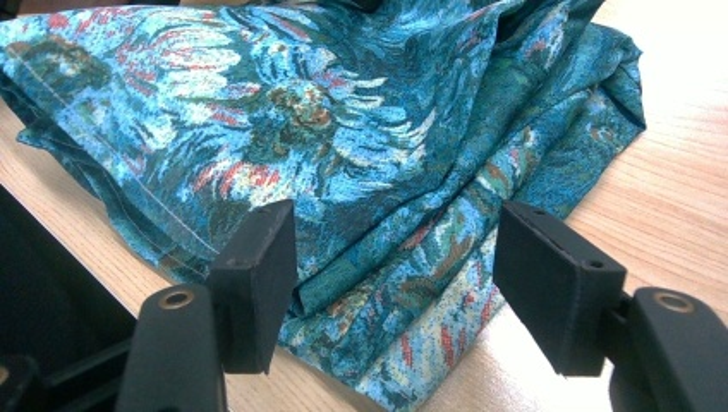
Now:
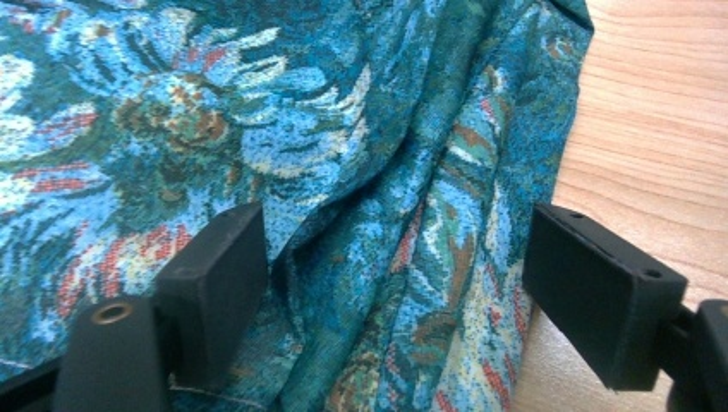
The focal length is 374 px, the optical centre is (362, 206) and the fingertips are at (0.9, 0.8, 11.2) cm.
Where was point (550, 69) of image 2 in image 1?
[586, 146]
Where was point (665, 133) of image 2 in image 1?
[662, 212]
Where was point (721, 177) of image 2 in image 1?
[704, 258]
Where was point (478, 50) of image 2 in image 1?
[522, 113]
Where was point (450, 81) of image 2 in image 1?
[487, 129]
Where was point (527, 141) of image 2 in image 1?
[545, 190]
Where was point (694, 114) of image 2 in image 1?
[695, 202]
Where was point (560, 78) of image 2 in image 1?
[592, 153]
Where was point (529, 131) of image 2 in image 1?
[551, 184]
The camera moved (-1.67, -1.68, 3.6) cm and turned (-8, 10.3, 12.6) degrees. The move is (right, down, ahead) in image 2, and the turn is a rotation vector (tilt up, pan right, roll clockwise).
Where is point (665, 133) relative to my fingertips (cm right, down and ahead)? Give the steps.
Match in image 1: (662, 212)
Lens distortion: small
With the camera's turn undone = (662, 212) rotated by (8, -10.3, -12.6) degrees = (558, 109)
Disparity in x = 558 - 665 = -107 px
Pixels from centre = 558 - 362 = 196 px
Depth = (focal length * move right - pixels from centre * move ahead) / disparity = (374 * (-1.67) - 196 * 3.6) / (-107) = (-624.58 - 705.6) / (-107) = -1330.18 / (-107) = 12.4 cm
Right of the camera: about 10.2 cm
Down from the camera: about -2.5 cm
From the fingertips = (right, down, depth) - fingertips = (10.2, -2.5, 12.4) - (0.9, 0.8, 11.2) = (9.3, -3.3, 1.2) cm
Between the fingers? no
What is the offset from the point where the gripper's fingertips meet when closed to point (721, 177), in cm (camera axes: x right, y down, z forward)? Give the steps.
Match in image 1: (704, 258)
Lens distortion: small
With the camera's turn undone = (704, 258) rotated by (8, -10.3, -12.6) degrees = (596, 143)
Disparity in x = 596 - 721 = -125 px
Pixels from centre = 596 - 362 = 234 px
Depth = (focal length * move right - pixels from centre * move ahead) / disparity = (374 * (-1.67) - 234 * 3.6) / (-125) = (-624.58 - 842.4) / (-125) = -1466.98 / (-125) = 11.7 cm
Right of the camera: about 11.4 cm
Down from the camera: about -0.9 cm
From the fingertips = (right, down, depth) - fingertips = (11.4, -0.9, 11.7) - (0.9, 0.8, 11.2) = (10.5, -1.7, 0.5) cm
Between the fingers? no
